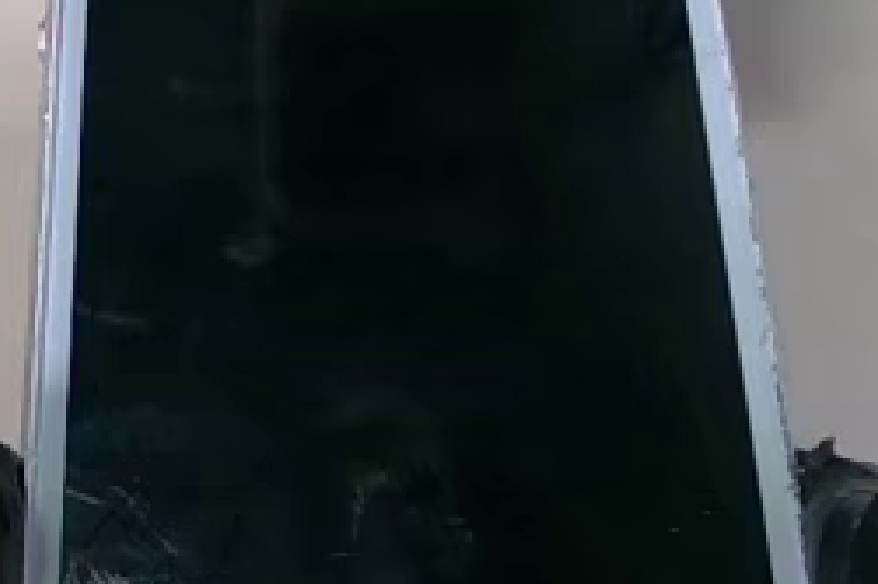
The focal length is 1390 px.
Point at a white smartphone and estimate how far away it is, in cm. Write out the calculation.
Position in the image: (393, 260)
Edge pixels: (31, 394), (769, 320)
Size in the image = √((769 − 31)² + (394 − 320)²) = 742 px
True size ≈ 5.6 cm
Depth = focal length × true size / size in the image = 1390 × 5.6 / 742 = 10.5 cm
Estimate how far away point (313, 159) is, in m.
0.110
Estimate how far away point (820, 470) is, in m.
0.101
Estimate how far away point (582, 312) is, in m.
0.105
